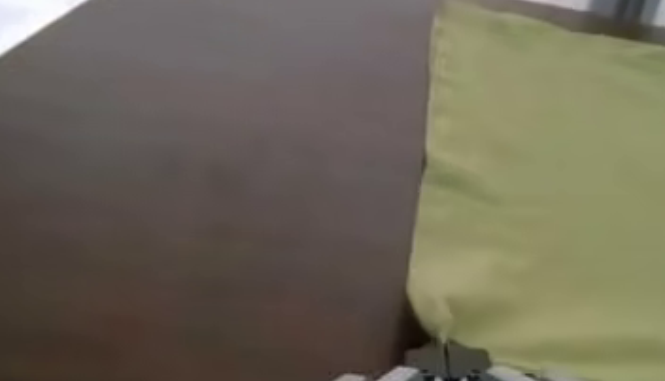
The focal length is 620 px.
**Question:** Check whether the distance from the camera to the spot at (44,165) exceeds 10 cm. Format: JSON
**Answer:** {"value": true}

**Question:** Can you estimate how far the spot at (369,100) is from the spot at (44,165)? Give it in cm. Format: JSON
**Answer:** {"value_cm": 20.9}

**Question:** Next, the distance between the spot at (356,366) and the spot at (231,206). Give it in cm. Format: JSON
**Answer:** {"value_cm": 11.9}

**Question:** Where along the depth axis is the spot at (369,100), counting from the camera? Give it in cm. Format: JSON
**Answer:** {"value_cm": 44.9}

